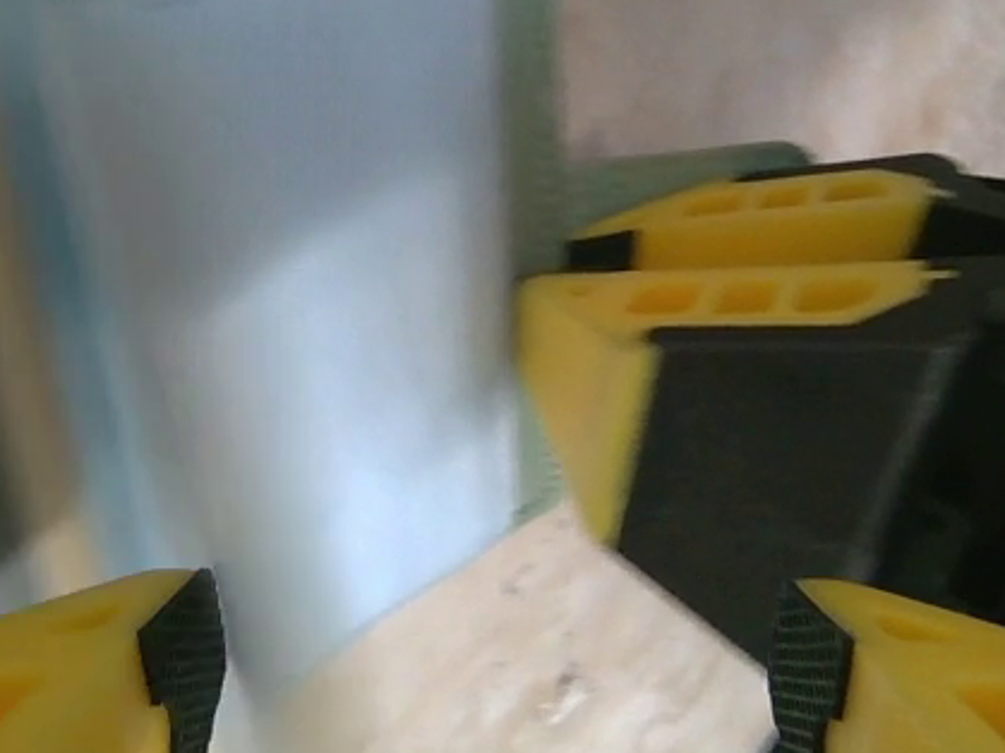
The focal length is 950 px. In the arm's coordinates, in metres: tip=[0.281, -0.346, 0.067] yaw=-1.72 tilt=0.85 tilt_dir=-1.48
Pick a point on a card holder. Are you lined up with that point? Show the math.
Card holder: pixel (293, 296)
Going straight down, the gripper lands at: (242, 475)
Offset right in the image ≈ 0.010 m
Offset up in the image ≈ 0.023 m
Image right, in the arm's axes = (cos(yaw), sin(yaw)) = (cos(-1.72), sin(-1.72)) = (-0.149, -0.989)
Image up, in the arm's axes = (-sin(yaw), cos(yaw)) = (0.989, -0.149)
Move = offset right × image right + offset up × image up = 0.010 × (-0.149, -0.989) + 0.023 × (0.989, -0.149) = (0.021, -0.013) m
Goal = tip + move = (0.281, -0.346) + (0.021, -0.013) = (0.302, -0.359) m
Length of the move = √(0.021² + (-0.013)²) = 0.025 m
Lined up (within 0.02 m)? 0.025 ≥ 0.02, so no
